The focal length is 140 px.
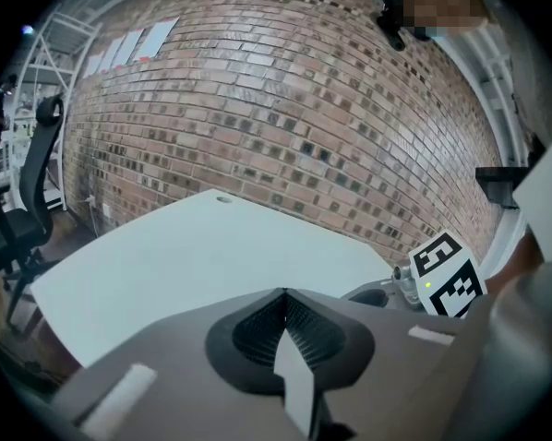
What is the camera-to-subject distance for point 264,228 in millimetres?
403

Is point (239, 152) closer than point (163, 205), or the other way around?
point (239, 152)

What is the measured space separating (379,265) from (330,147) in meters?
0.507

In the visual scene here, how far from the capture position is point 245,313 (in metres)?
0.068

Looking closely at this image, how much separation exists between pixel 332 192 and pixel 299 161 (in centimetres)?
19.1

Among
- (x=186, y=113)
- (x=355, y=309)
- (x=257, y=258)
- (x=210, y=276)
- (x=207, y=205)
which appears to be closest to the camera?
(x=355, y=309)

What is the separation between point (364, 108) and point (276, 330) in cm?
74.2

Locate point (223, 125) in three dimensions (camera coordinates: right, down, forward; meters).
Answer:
(-0.210, -0.378, 0.472)

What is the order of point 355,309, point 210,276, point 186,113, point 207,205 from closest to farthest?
point 355,309 → point 210,276 → point 207,205 → point 186,113

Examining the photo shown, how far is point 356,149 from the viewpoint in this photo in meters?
0.490

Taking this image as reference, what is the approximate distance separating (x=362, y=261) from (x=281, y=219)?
0.332 meters

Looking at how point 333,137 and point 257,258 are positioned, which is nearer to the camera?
point 257,258

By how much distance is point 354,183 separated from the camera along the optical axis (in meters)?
0.541

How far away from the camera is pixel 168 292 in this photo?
0.458ft

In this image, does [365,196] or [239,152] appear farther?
[365,196]

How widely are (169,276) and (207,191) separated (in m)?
0.409

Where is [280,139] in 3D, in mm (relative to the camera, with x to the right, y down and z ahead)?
(14, -312, 491)

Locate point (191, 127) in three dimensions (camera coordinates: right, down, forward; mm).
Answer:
(-358, -388, 472)

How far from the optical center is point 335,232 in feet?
2.053

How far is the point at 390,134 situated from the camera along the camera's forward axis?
1.475 ft

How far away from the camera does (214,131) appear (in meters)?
0.481

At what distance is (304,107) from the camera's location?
441 mm

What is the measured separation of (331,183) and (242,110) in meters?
0.466
